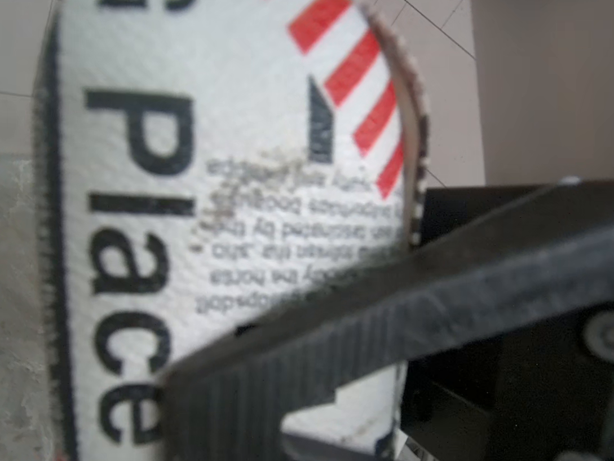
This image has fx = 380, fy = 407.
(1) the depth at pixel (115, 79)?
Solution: Roughly 4.6 cm
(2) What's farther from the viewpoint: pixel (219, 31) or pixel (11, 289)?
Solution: Pixel (11, 289)
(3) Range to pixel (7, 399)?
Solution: Roughly 28.2 cm
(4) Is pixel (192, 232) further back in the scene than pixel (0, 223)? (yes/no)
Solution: No
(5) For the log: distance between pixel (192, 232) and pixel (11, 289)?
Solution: Roughly 42.6 cm
